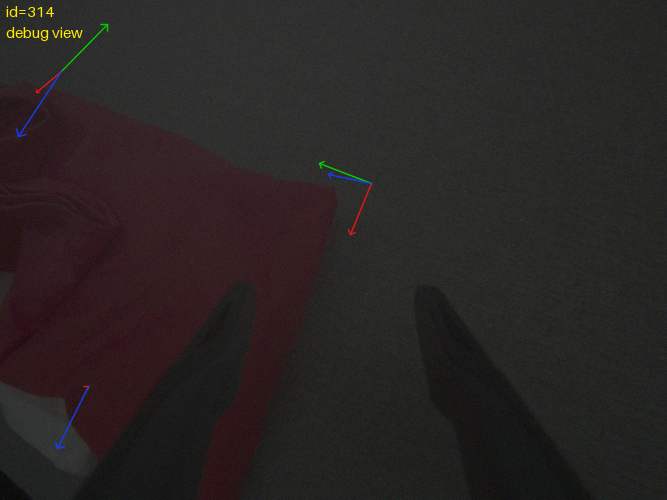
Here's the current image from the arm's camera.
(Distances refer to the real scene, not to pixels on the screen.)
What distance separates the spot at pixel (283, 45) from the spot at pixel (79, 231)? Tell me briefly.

Just about 140 mm.

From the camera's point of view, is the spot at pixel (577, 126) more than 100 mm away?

Yep.

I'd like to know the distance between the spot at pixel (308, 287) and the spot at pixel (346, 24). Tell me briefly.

Somewhere around 145 mm.

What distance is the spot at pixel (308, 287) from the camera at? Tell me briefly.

155 mm or so.

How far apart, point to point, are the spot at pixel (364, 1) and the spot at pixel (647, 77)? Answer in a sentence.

I get 138 mm.

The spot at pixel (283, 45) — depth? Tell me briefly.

Depth: 216 mm.

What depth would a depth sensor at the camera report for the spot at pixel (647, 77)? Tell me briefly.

Around 177 mm.

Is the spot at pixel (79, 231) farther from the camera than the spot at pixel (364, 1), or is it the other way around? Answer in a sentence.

I'd go with the spot at pixel (364, 1).

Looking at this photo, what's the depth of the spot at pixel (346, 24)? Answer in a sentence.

It's about 212 mm away.

